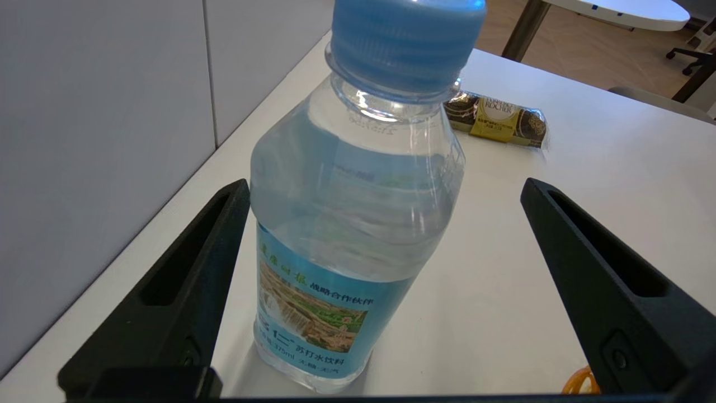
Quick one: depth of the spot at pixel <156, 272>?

about 79 millimeters

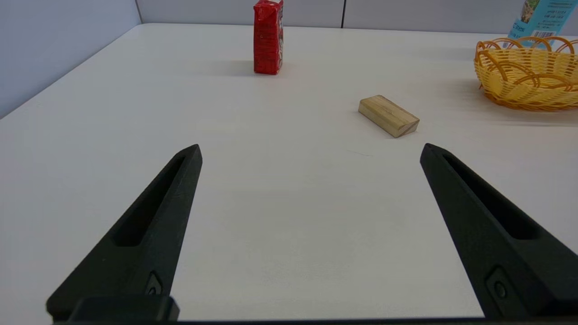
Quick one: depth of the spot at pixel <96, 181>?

about 242 millimeters

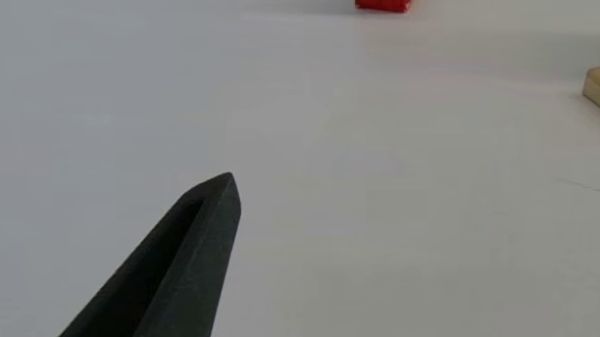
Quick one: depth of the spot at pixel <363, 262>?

about 238 millimeters

